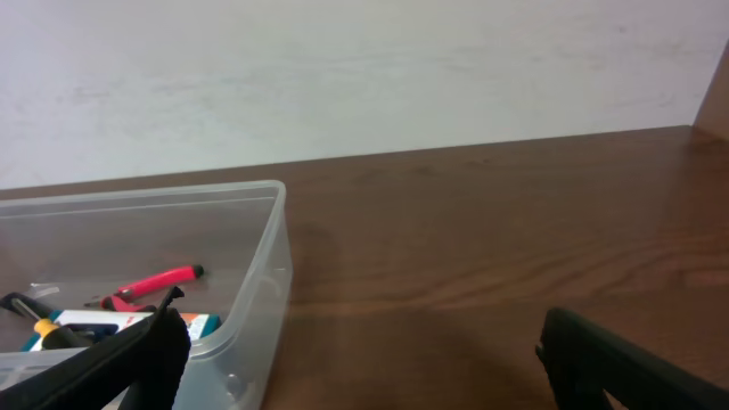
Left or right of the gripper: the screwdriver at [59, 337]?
For the screwdriver at [59, 337], it's left.
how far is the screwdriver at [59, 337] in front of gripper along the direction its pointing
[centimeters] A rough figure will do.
Estimated 12 cm.
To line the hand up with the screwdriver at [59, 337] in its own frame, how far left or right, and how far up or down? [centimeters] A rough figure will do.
Move 21 cm to the left and 12 cm down.
